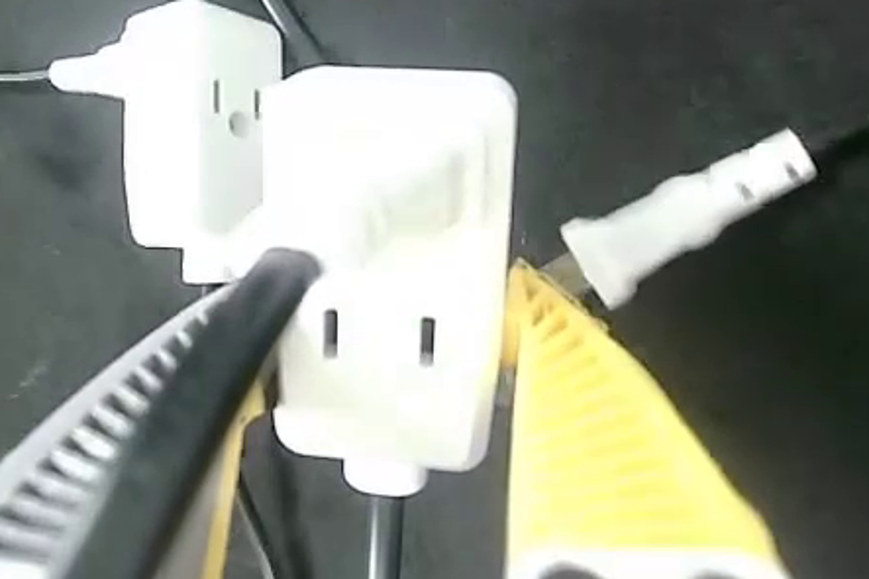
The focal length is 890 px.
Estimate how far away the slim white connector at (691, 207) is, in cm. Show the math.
True span: about 4.2 cm
Opposite edges: (580, 271), (802, 145)
Span in the image = sqrt((802 - 580)^2 + (271 - 145)^2) = 255 px
Depth = focal length * true span / span in the image = 890 * 4.2 / 255 = 14.7 cm
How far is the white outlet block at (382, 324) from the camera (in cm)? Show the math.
True span: about 6.0 cm
Opposite edges: (376, 493), (392, 70)
Span in the image = sqrt((392 - 376)^2 + (493 - 70)^2) = 423 px
Depth = focal length * true span / span in the image = 890 * 6.0 / 423 = 12.6 cm
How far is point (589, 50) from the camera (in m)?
0.172
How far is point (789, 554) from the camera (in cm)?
14.8
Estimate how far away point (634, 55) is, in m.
0.168
